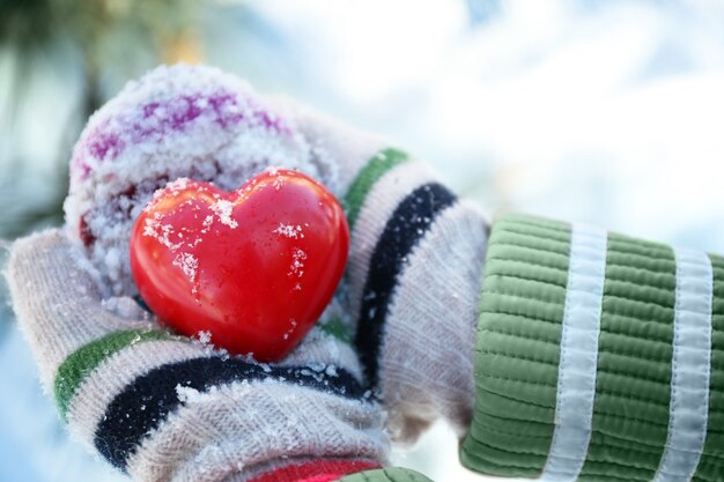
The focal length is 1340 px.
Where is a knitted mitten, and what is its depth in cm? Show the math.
Position in the image: (357, 170)
Endpoints: (108, 104), (472, 323)
Span in pixels = √((472 − 108)² + (323 − 104)²) = 425 px
Actual span ≈ 14.1 cm
Depth = focal length × actual span ÷ span in pixels = 1340 × 14.1 ÷ 425 = 44.5 cm
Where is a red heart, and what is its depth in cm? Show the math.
Position in the image: (242, 259)
Endpoints: (131, 266), (346, 254)
Span in pixels = √((346 − 131)² + (266 − 254)²) = 215 px
Actual span ≈ 6.6 cm
Depth = focal length × actual span ÷ span in pixels = 1340 × 6.6 ÷ 215 = 41.1 cm
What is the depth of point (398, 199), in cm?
45.9
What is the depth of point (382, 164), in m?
0.469
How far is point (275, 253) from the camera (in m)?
0.412
